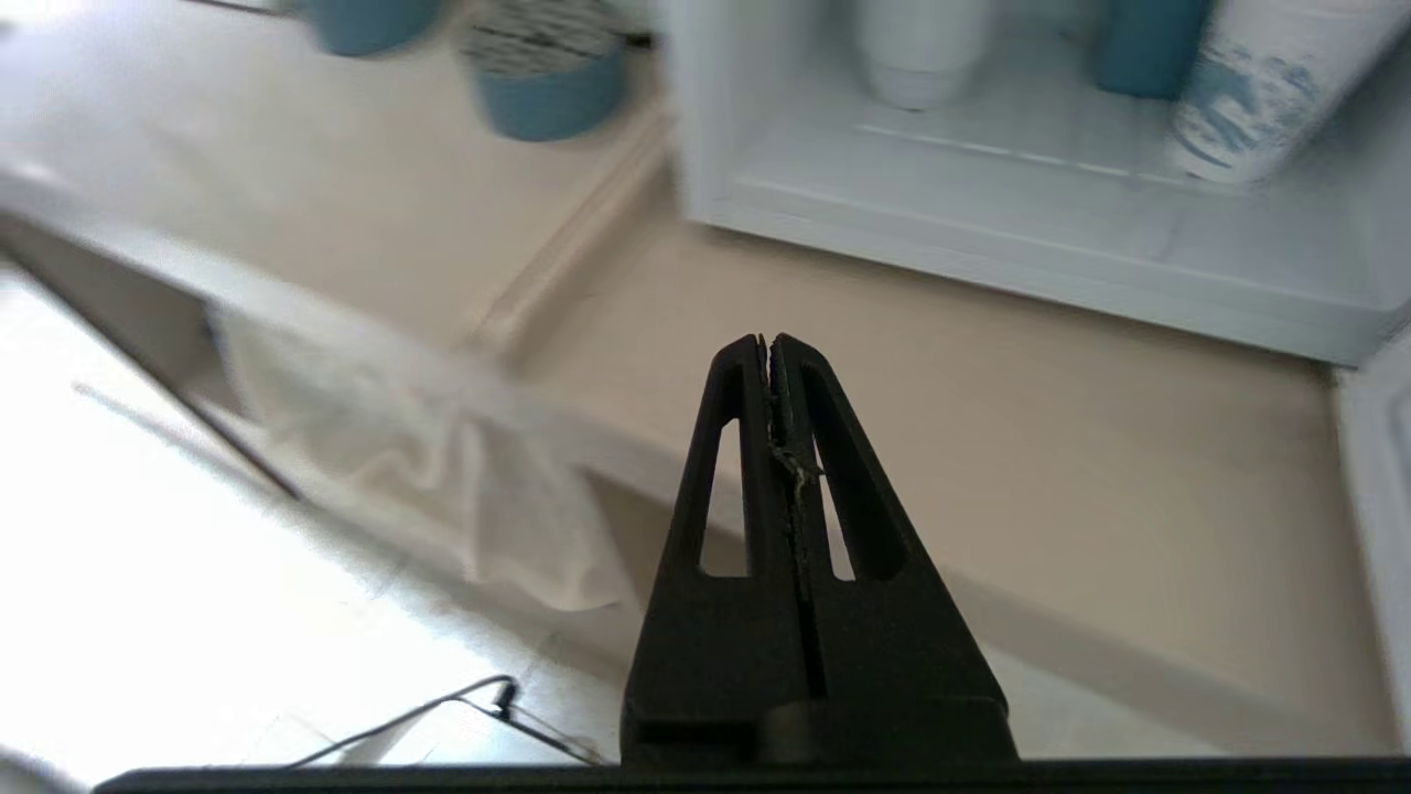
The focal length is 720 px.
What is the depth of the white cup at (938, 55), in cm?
39.3
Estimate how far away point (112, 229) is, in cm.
56.2
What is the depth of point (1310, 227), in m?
0.343
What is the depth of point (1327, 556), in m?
0.307
